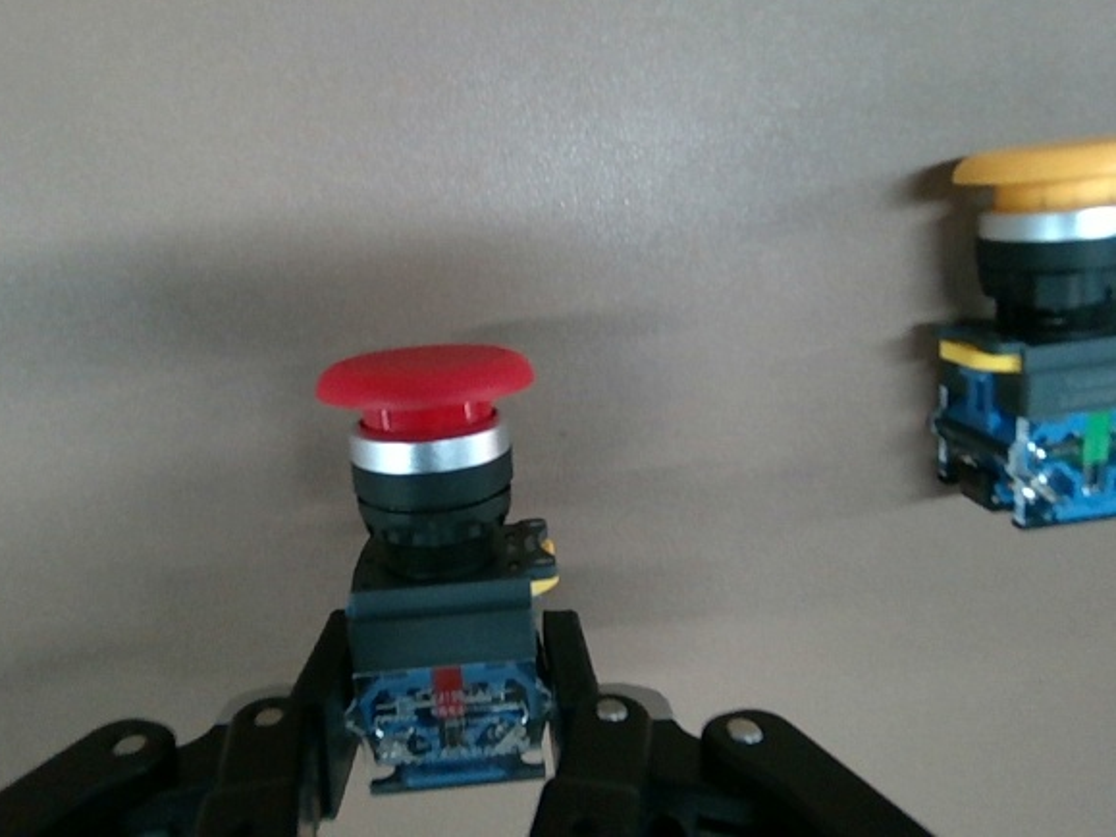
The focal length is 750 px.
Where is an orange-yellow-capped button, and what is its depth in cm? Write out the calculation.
Location: (1036, 346)
Opposite edges: (1023, 147), (1023, 527)
Apparent size = 527 - 147 = 380 px
Physical size ≈ 7.7 cm
Distance from the camera = focal length * physical size / apparent size = 750 * 7.7 / 380 = 15.2 cm
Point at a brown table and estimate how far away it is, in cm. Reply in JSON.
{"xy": [459, 141], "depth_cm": 15.9}
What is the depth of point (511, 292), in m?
0.166
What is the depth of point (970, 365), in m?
0.154
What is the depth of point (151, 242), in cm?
16.1
